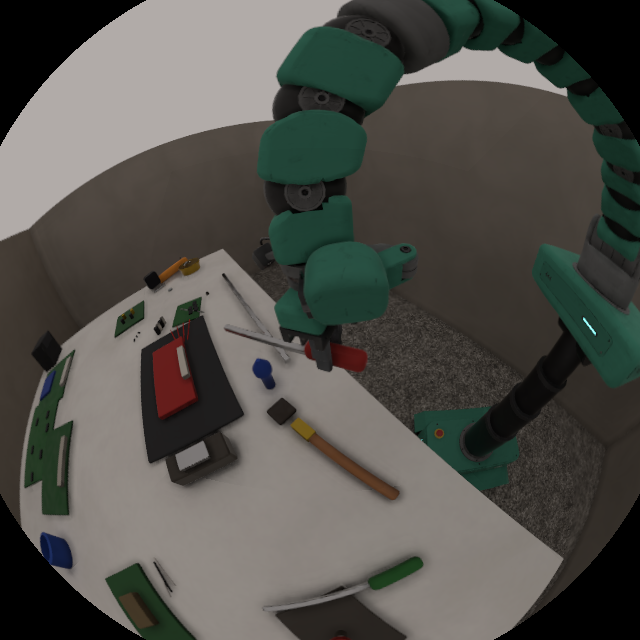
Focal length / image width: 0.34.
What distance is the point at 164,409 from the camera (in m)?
0.435

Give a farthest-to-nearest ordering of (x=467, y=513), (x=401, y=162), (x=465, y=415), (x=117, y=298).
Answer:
(x=117, y=298) → (x=401, y=162) → (x=465, y=415) → (x=467, y=513)

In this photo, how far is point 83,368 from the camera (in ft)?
1.946

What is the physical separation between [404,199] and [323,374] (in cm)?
148.6

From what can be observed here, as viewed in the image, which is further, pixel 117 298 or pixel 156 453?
pixel 117 298

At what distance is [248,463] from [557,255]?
2.640 ft

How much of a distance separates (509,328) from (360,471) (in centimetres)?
146.9

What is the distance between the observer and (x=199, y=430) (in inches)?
16.26

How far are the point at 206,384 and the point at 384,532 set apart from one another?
0.534 meters

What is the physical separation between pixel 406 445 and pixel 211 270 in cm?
118.0

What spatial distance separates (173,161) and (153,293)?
1486 millimetres

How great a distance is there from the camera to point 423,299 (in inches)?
67.65

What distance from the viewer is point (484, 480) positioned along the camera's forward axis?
0.623m

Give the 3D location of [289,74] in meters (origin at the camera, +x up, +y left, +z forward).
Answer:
(0.156, 0.019, 0.075)

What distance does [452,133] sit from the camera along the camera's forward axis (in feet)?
2.626

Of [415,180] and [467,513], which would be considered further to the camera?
[415,180]

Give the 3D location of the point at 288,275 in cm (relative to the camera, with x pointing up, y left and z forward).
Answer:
(4.0, 2.9, 19.5)

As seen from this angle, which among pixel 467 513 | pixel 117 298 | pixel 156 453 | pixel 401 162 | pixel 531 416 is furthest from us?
pixel 117 298

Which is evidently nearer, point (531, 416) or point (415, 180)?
point (531, 416)

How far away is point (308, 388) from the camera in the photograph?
498mm

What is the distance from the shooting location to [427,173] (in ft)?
3.664

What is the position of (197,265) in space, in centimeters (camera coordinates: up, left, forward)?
(31.7, 71.2, 111.3)

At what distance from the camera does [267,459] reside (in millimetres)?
373
